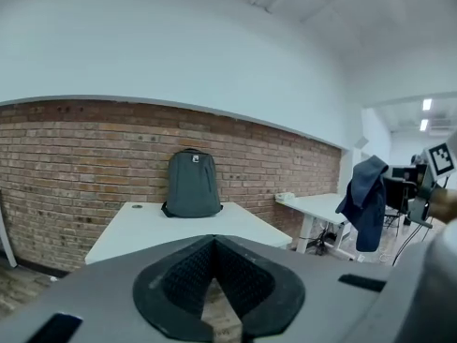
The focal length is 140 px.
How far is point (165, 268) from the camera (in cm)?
6.0
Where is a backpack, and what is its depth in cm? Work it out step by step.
Location: (191, 184)
Edge pixels: (167, 183), (216, 183)
Apparent span = 216 - 167 = 49 px
Physical span ≈ 28.2 cm
Depth = focal length × physical span / apparent span = 140 × 28.2 / 49 = 80.6 cm
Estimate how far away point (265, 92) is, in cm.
98.3
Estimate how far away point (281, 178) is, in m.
1.27
